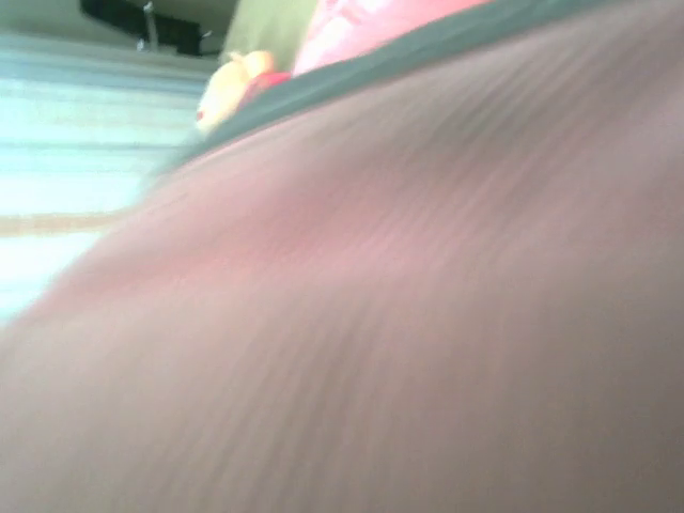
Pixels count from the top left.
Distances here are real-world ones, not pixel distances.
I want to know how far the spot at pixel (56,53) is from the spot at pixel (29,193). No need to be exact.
Straight line: 21 centimetres.
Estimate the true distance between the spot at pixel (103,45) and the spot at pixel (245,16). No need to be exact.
About 24 centimetres.
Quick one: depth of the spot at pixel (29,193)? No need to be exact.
Approximately 56 centimetres.
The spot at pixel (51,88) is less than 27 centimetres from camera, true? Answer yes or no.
no
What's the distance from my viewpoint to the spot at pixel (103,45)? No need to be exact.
63 centimetres or so.
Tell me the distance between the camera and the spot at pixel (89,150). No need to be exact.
Approximately 60 centimetres.
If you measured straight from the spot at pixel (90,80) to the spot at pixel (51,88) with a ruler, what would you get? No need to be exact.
I'd say 5 centimetres.
